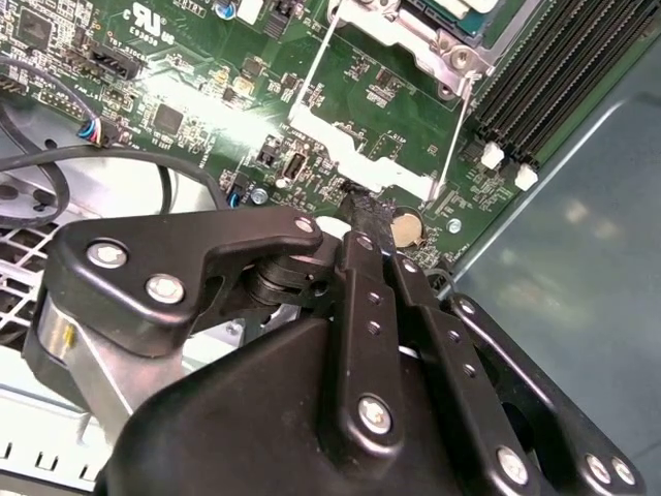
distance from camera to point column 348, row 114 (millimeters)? The range from the camera to point column 348, row 114 is 183 mm.
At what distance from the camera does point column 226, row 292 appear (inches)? The camera is separated from point column 226, row 292 by 4.0 in.
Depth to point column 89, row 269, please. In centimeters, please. The distance from the camera to point column 89, row 269 is 6.5 cm.
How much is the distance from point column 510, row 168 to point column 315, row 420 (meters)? In the real scene, point column 510, row 168 and point column 315, row 420 are separated by 0.154 m, point to point.
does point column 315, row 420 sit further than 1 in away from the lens yes
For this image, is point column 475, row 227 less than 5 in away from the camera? no
